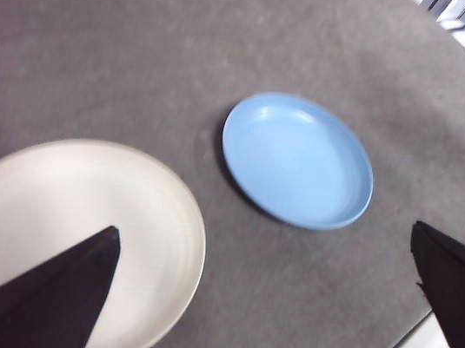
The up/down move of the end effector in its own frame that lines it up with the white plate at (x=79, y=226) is 13 cm down.
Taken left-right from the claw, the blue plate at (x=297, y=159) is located 4 cm right.
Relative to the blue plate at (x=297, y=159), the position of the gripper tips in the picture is lower.
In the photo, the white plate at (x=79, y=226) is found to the left of the gripper.
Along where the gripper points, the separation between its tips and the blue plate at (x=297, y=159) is 36 cm.
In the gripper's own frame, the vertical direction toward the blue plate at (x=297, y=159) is down.
